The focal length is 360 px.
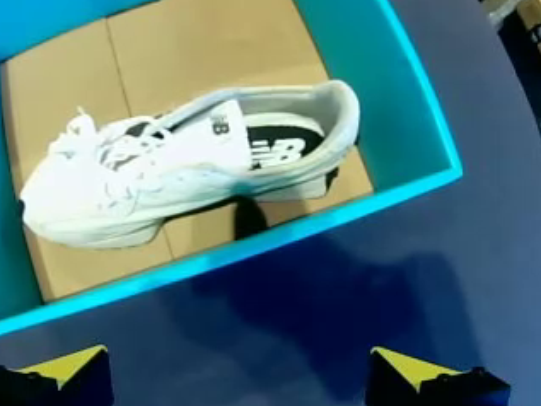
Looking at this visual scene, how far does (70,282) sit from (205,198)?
178 mm

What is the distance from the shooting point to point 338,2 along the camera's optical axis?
0.947 ft

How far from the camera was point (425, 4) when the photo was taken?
16.30 inches

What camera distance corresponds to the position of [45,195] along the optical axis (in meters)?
0.251

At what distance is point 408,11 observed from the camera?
40.6cm

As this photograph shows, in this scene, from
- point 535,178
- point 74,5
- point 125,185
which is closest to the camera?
point 125,185

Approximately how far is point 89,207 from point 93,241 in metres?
0.043

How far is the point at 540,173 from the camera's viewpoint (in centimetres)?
41.3

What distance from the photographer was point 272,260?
341 mm

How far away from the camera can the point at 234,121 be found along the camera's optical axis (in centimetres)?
23.8

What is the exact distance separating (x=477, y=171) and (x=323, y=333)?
269mm

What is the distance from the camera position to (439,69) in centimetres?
40.1

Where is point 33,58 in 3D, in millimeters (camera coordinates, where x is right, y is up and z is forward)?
(-263, 170, 319)

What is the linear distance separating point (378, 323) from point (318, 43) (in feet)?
0.995

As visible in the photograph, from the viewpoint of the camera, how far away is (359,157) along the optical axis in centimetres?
36.2

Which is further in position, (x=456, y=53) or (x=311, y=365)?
(x=456, y=53)

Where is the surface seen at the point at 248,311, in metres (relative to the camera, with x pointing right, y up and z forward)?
(-0.020, -0.103, 0.332)

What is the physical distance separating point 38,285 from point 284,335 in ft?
0.833

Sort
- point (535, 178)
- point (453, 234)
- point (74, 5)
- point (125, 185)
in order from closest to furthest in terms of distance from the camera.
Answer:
point (125, 185)
point (74, 5)
point (453, 234)
point (535, 178)

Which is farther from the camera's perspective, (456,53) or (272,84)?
(456,53)

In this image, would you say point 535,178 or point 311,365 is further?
point 535,178

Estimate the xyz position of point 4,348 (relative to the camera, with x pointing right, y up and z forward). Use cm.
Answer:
(-28.6, -15.6, 28.7)

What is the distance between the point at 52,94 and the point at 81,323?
242 millimetres
